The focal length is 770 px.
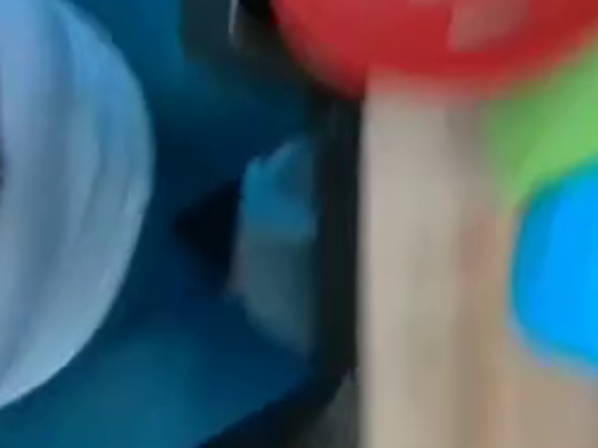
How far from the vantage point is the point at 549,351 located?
0.211m

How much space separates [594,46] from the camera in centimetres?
19.5

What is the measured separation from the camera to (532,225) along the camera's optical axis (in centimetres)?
21.3

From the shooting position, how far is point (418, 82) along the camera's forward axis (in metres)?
0.200

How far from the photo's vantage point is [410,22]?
0.673 feet

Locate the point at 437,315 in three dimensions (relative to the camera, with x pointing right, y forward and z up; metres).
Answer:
(0.044, 0.241, -0.029)

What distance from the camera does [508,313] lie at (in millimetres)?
222

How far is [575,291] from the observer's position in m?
0.202

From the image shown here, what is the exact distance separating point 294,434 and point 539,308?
5.69 inches

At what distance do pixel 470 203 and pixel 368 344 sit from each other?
0.201ft

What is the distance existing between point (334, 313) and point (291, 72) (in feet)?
0.270

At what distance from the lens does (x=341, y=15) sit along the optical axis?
0.669ft

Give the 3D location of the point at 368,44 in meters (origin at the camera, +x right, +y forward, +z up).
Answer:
(0.019, 0.203, 0.046)

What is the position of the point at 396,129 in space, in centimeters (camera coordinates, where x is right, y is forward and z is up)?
(3.3, 25.7, 3.1)

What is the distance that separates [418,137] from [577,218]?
66mm

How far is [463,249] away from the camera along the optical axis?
0.772ft
